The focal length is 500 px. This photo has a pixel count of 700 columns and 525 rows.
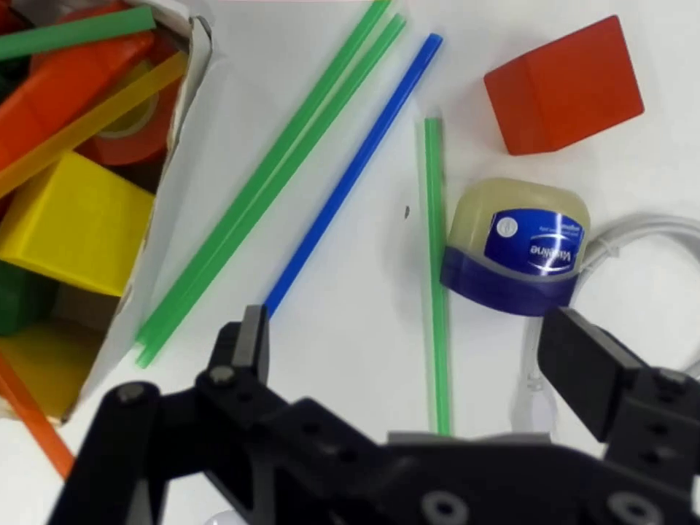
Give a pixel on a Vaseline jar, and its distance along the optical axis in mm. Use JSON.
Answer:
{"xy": [519, 249], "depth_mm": 269}

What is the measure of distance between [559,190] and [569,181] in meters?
0.04

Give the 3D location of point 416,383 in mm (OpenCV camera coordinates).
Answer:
(41, 76, 321)

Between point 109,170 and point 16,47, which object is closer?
point 16,47

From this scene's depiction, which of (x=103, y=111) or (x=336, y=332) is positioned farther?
(x=336, y=332)

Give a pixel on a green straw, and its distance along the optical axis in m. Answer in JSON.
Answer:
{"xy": [435, 329], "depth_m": 0.317}

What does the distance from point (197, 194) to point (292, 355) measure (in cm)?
11.3

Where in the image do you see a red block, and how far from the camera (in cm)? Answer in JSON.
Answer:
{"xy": [574, 87], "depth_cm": 25.1}

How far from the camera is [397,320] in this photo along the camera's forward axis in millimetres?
313

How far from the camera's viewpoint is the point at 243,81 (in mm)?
277

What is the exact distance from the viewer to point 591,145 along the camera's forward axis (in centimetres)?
31.0

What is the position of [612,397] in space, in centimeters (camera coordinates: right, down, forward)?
(6.3, 3.3, 12.8)

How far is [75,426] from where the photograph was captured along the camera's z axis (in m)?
0.30

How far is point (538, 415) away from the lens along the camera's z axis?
330 mm

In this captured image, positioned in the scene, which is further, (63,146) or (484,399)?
(484,399)

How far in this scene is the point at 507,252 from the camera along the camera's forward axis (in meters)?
0.27

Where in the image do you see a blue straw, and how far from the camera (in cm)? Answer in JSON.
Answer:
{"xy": [348, 183], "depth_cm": 29.2}

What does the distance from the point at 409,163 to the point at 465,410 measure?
0.16 metres

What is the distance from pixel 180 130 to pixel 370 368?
0.19 meters

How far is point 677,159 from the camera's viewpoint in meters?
0.32

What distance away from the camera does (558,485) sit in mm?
82
